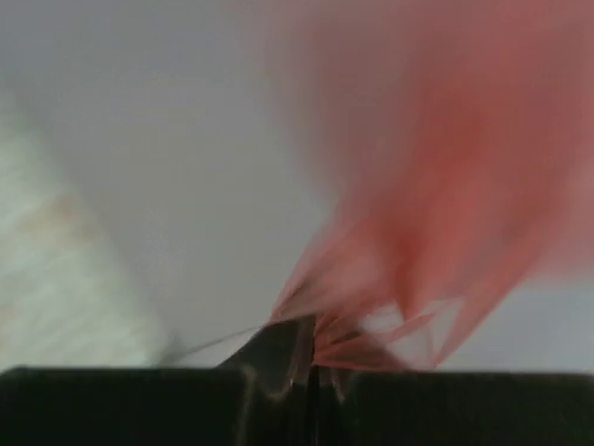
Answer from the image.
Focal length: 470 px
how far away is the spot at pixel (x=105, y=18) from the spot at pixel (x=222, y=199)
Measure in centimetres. Approximately 26.2 cm
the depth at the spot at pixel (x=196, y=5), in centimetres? Approximately 54.7 cm
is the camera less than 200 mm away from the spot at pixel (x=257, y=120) No
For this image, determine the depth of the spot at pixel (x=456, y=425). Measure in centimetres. Approximately 3.1 cm
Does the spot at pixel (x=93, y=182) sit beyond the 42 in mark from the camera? No
